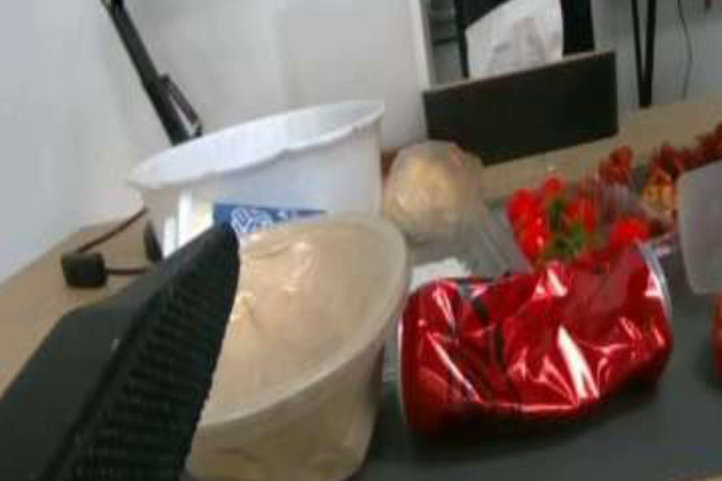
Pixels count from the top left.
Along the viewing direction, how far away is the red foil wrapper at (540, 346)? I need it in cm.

The depth of the red foil wrapper at (540, 346) is 31.5 cm.

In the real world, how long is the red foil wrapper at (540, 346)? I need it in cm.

A ruler laid along the red foil wrapper at (540, 346) would read about 12.7 cm.

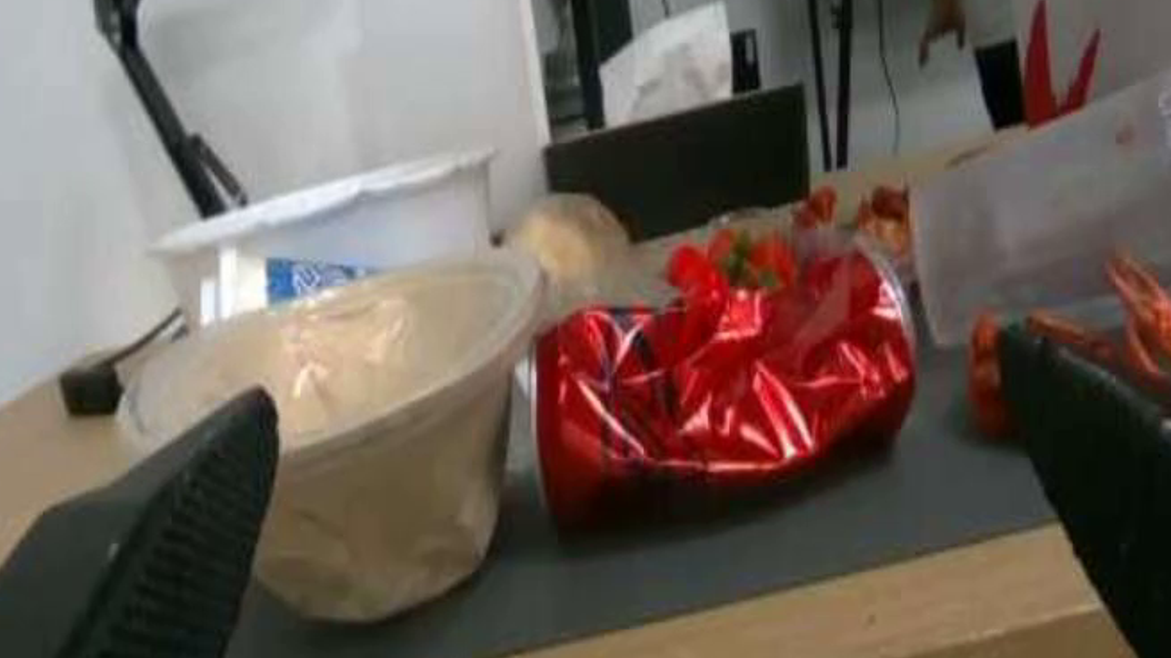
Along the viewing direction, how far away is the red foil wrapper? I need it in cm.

The depth of the red foil wrapper is 30.5 cm.

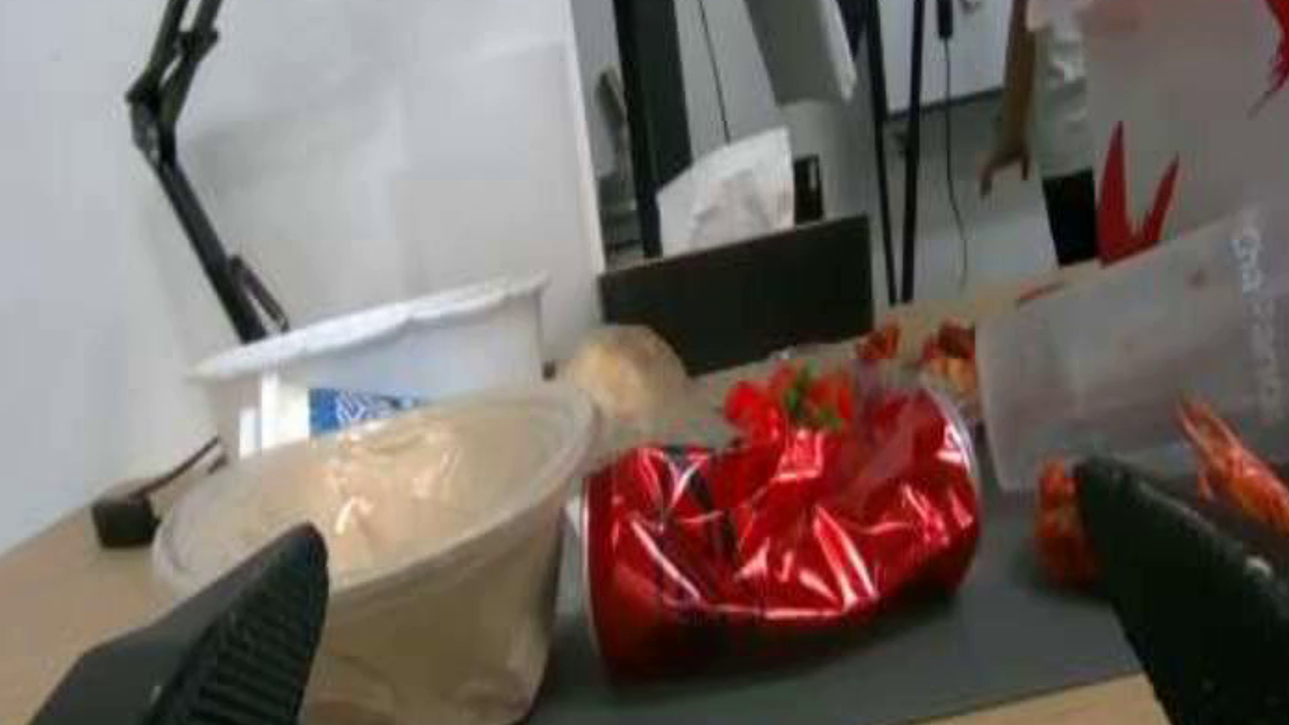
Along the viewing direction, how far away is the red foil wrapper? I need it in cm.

The depth of the red foil wrapper is 30.9 cm.

